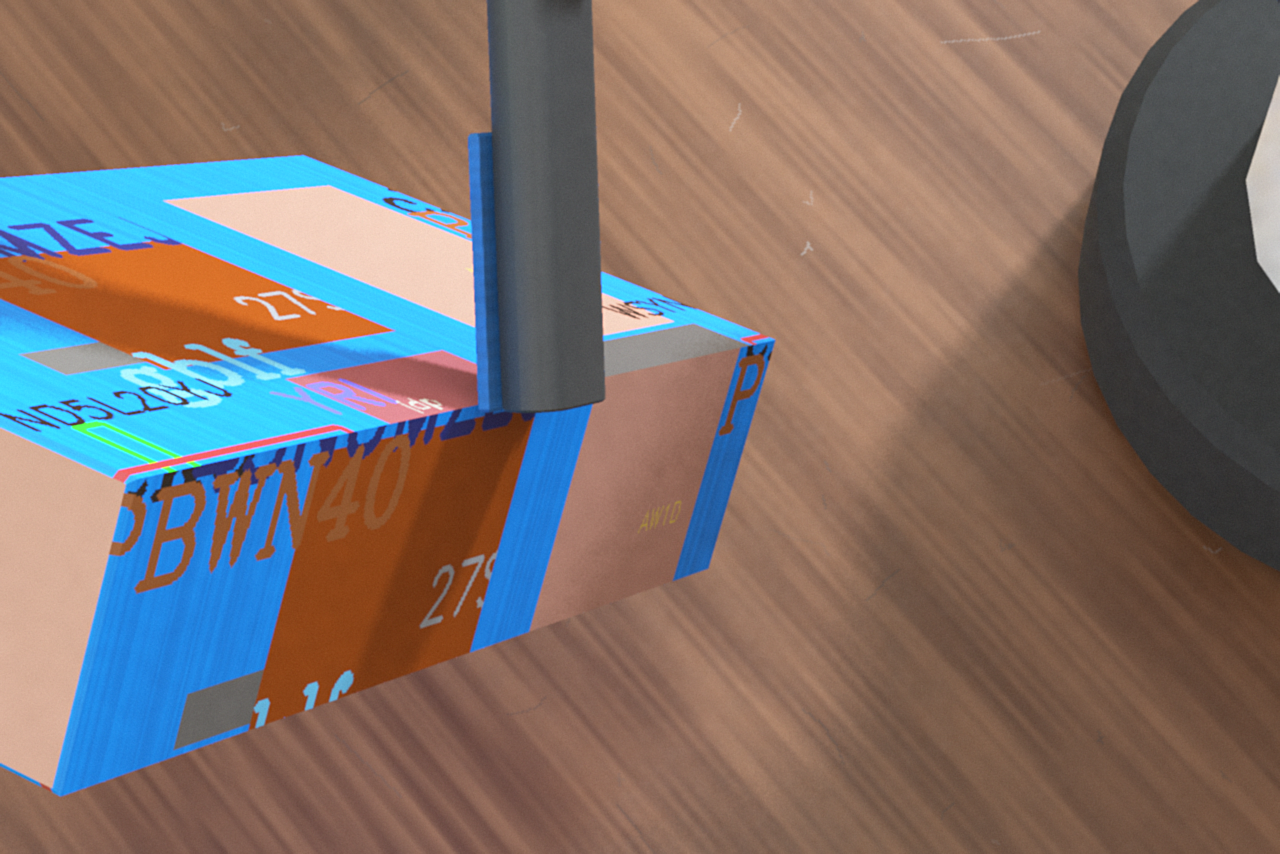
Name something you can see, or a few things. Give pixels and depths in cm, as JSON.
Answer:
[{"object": "box", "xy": [304, 457], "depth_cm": 37.7}]

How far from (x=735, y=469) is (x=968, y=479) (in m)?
0.08

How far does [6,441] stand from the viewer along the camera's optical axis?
35.3 centimetres

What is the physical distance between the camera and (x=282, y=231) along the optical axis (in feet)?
1.55

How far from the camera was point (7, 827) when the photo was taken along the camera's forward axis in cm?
53.5

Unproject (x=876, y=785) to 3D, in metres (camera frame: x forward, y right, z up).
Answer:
(0.537, 0.039, -0.059)

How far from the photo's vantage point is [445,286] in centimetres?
46.7

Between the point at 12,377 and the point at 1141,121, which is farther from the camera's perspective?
the point at 1141,121

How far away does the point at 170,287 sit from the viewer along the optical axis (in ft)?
1.39

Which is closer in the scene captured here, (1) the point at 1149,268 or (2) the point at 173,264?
(2) the point at 173,264

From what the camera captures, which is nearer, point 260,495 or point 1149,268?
point 260,495

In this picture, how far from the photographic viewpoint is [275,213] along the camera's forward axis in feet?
1.58

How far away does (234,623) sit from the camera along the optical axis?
0.38m

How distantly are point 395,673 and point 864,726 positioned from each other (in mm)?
142

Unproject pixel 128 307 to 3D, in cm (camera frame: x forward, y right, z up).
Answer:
(41.0, -6.4, 1.5)

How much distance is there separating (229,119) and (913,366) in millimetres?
132

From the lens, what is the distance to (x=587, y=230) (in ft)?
1.36

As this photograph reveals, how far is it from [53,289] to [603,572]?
9.6cm
